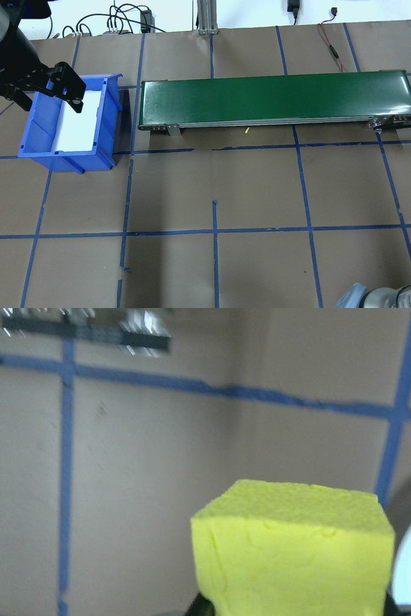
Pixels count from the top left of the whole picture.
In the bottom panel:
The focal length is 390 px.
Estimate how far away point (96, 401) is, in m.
0.30
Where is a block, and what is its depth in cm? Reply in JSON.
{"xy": [291, 566], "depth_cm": 11.2}
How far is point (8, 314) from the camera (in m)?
0.24
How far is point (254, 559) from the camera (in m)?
0.12
